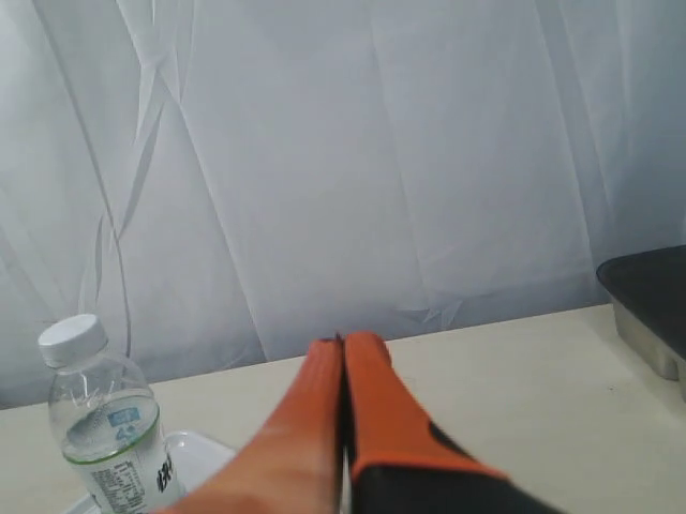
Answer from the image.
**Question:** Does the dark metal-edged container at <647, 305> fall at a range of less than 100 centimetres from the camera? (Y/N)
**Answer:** Y

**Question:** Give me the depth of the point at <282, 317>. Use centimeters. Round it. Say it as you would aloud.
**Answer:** seventy-four centimetres

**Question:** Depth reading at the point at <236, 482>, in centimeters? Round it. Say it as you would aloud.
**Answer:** seven centimetres

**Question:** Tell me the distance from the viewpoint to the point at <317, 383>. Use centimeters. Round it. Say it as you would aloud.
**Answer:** nine centimetres

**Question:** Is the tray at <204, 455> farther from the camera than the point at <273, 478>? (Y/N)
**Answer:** Y

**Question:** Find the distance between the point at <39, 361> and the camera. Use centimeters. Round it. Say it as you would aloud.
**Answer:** seventy-nine centimetres

